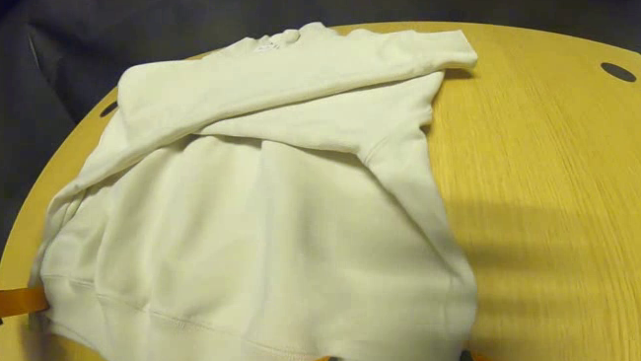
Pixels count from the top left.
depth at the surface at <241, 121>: 27.2 cm.
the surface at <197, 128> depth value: 28.2 cm.
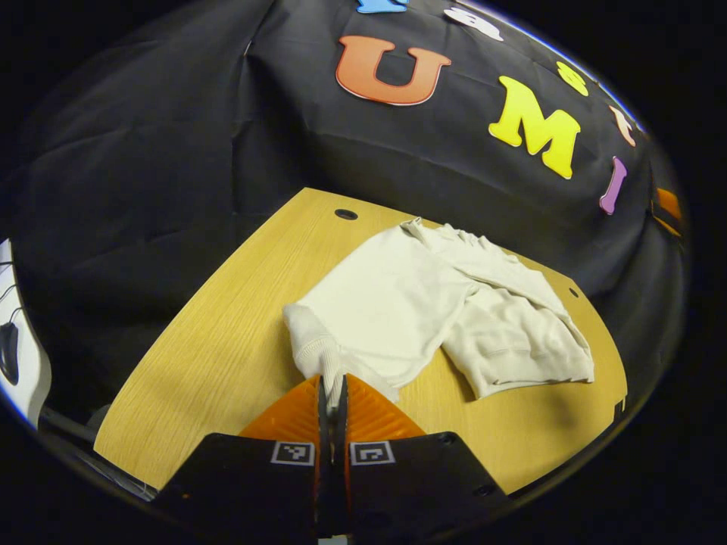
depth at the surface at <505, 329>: 28.6 cm.
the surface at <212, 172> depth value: 49.8 cm.
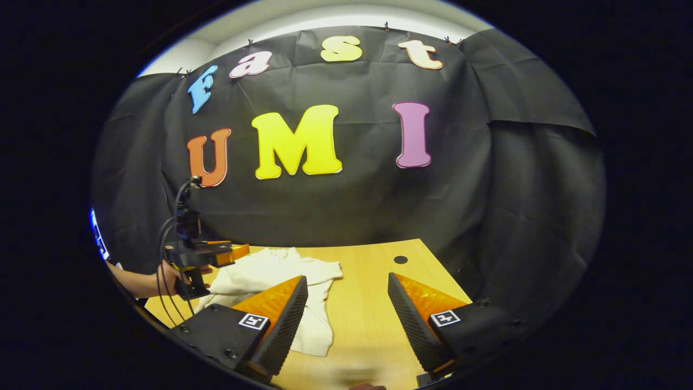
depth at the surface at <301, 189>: 67.2 cm.
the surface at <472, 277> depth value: 65.5 cm.
